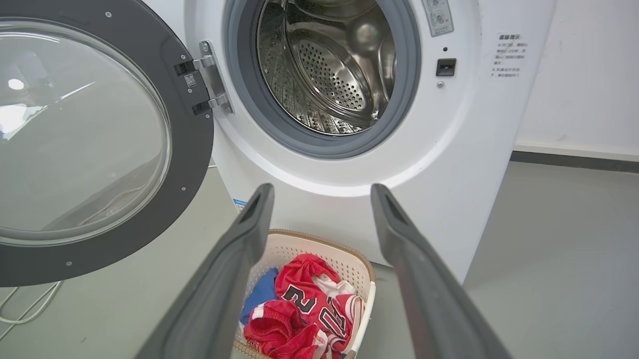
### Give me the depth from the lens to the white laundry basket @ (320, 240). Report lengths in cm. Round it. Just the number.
55

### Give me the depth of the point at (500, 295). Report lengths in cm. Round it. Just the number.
54

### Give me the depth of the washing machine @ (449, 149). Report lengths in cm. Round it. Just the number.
37

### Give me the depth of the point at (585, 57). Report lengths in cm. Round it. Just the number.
65

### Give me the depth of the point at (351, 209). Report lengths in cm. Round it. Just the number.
53

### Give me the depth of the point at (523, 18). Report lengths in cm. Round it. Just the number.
25

